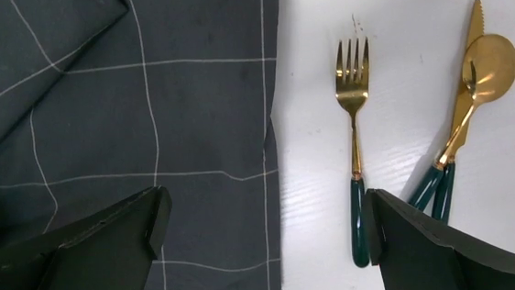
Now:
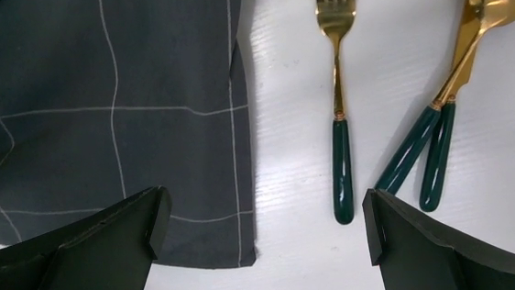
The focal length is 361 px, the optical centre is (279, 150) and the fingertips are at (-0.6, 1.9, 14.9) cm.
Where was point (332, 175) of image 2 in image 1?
[350, 226]
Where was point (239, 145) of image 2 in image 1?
[270, 203]
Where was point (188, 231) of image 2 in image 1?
[222, 280]
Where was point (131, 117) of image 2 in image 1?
[172, 181]
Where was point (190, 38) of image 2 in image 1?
[228, 115]
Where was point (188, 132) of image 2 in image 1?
[224, 193]
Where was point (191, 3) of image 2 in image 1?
[231, 87]
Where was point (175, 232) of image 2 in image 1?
[210, 281]
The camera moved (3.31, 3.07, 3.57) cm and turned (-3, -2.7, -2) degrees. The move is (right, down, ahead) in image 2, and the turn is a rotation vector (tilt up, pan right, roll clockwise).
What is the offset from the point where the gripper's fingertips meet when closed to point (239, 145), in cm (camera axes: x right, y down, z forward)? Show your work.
In image 1: (270, 203)
Lens distortion: small
Corrected for the turn = (270, 203) rotated by (3, 2.7, 2) degrees = (286, 184)
Shift in x = 286 - 239 = 47 px
Pixels from centre = 286 - 279 = 7 px
Depth = (focal length × move right - pixels from centre × move ahead) / shift = (361 × 3.31 - 7 × 3.57) / 47 = (1194.91 - 24.99) / 47 = 1169.92 / 47 = 24.9 cm
Right of the camera = (x - centre x) × depth / focal length = (239 - 279) × 24.9 / 361 = -2.8 cm
Down from the camera = (y - centre y) × depth / focal length = (145 - 150) × 24.9 / 361 = -0.3 cm
Offset = (right, down, depth) - fingertips = (-2.8, -0.3, 24.9) - (-0.6, 1.9, 14.9) = (-2.2, -2.2, 10.0) cm
Would closing now pinch that exact spot? no
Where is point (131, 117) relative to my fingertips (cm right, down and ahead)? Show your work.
In image 1: (172, 181)
Lens distortion: small
Corrected for the turn = (172, 181) rotated by (3, 2.7, 2) degrees = (190, 158)
Shift in x = 190 - 131 = 59 px
Pixels from centre = 190 - 279 = -89 px
Depth = (focal length × move right - pixels from centre × move ahead) / shift = (361 × 3.31 - (-89) × 3.57) / 59 = (1194.91 - (-317.73)) / 59 = 1512.64 / 59 = 25.6 cm
Right of the camera = (x - centre x) × depth / focal length = (131 - 279) × 25.6 / 361 = -10.5 cm
Down from the camera = (y - centre y) × depth / focal length = (117 - 150) × 25.6 / 361 = -2.3 cm
Offset = (right, down, depth) - fingertips = (-10.5, -2.3, 25.6) - (-0.6, 1.9, 14.9) = (-9.9, -4.2, 10.7) cm
Would closing now pinch that exact spot? no
